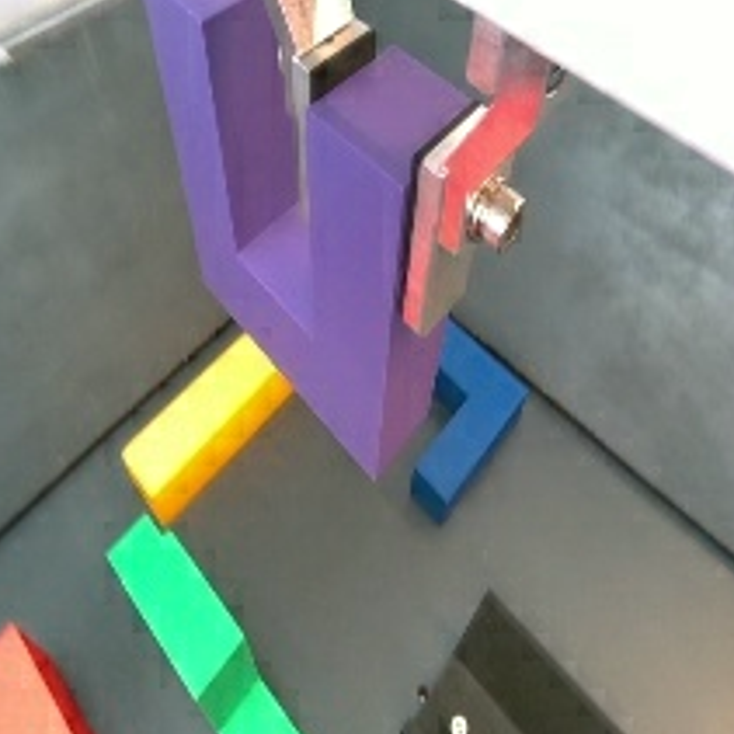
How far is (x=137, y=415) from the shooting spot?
1.416ft

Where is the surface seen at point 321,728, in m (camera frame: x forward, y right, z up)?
(0.334, -0.028, -0.166)

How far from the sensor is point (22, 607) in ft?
1.175

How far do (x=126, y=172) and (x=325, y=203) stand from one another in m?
0.341

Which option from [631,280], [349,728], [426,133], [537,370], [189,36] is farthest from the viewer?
[537,370]

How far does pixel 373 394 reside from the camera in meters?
0.171

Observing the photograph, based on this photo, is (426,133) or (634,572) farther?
(634,572)

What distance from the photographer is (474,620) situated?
0.343 metres

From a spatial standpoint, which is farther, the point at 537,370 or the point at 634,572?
the point at 537,370

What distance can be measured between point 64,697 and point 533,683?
276 mm

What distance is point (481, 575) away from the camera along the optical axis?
383mm

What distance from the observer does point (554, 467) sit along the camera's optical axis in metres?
0.424

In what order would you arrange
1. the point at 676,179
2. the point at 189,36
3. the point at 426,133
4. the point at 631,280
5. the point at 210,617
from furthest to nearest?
the point at 631,280 > the point at 676,179 > the point at 210,617 > the point at 189,36 > the point at 426,133

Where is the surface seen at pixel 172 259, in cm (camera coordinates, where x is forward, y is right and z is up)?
(44.3, -16.1, 6.7)

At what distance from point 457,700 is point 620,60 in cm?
32.7

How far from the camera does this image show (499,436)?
412 mm

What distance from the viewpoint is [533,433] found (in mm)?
438

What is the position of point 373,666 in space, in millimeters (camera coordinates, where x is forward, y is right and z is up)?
(352, 4, -144)

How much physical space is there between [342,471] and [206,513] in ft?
0.338

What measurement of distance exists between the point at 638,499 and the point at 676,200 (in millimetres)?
165

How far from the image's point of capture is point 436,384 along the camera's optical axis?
0.440 meters

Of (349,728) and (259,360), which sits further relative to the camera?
(259,360)

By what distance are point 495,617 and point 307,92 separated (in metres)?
0.278
